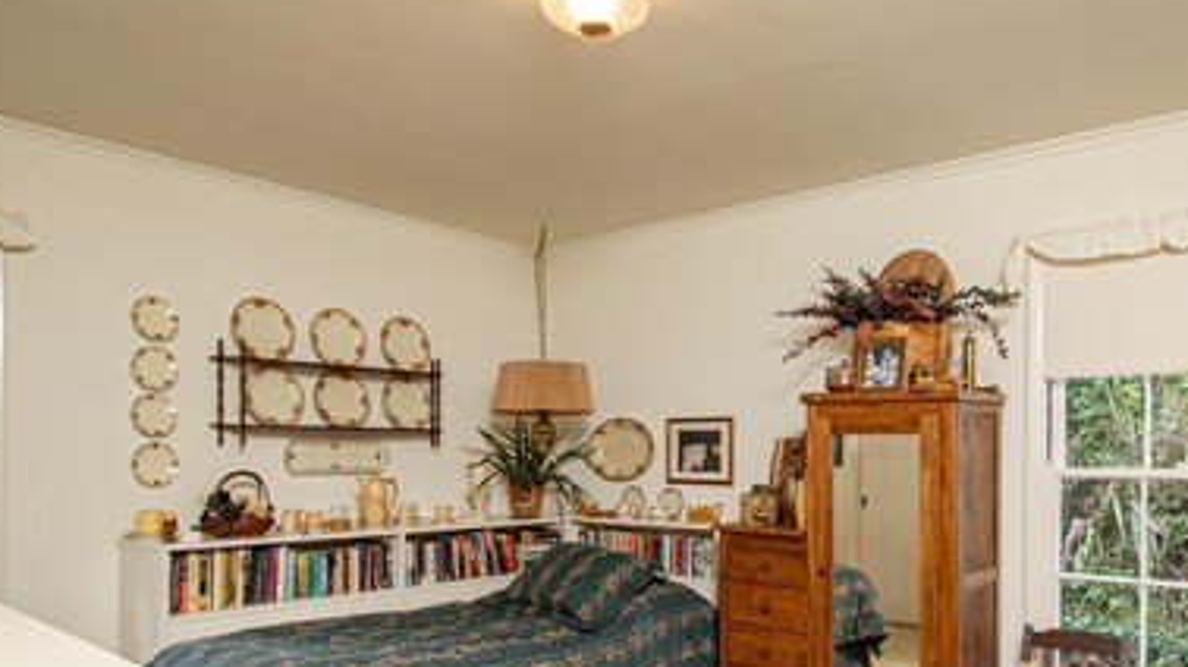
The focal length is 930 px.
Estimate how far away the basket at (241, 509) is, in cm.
391.6
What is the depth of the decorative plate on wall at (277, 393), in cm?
423.4
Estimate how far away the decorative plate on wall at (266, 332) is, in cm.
416.8
